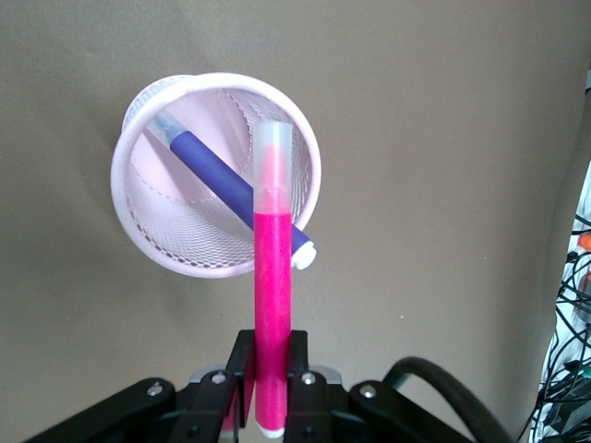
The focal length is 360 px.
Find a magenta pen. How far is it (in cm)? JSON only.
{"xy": [271, 156], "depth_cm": 13.8}
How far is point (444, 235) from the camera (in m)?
0.385
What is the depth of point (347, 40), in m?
0.253
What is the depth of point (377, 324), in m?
0.393
